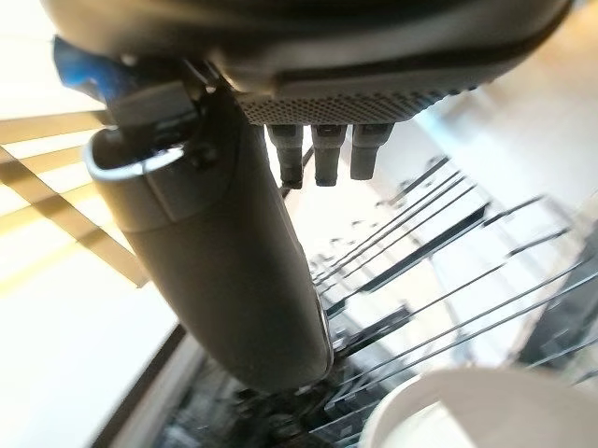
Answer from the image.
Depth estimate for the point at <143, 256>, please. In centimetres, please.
Approx. 6.8 cm.
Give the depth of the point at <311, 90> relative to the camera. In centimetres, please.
Approx. 5.8 cm.
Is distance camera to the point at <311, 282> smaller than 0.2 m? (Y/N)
Y.
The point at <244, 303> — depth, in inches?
Approx. 2.9 in.
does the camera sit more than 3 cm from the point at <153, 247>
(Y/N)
Y.
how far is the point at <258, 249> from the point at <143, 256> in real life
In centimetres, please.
Approx. 2.8 cm.
